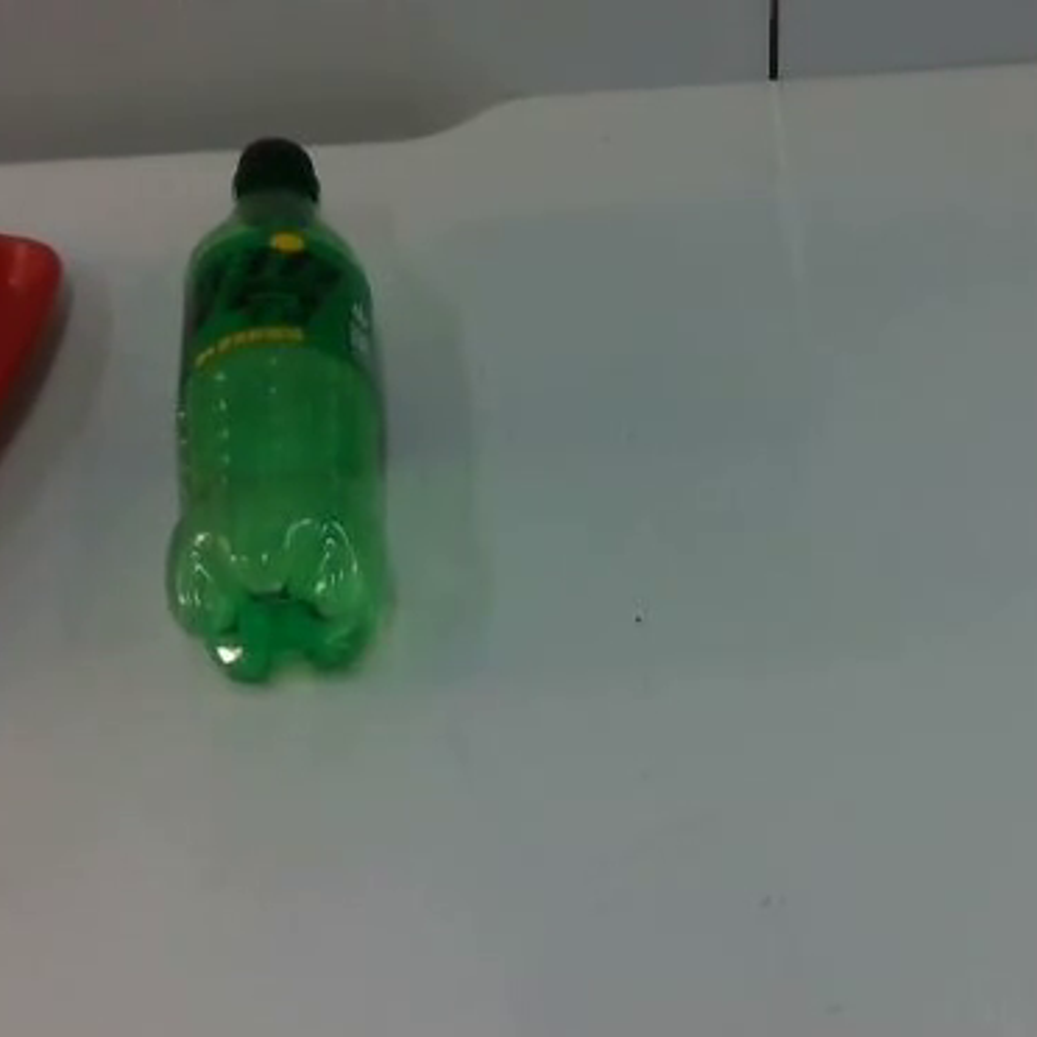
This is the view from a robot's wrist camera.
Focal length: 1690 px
- Would turning the camera right swing it away from or toward the bottle at (277,547)?
- away from
- Of the two sideways gaps around the bottle at (277,547), is the gap to the left border the smaller one?
- yes
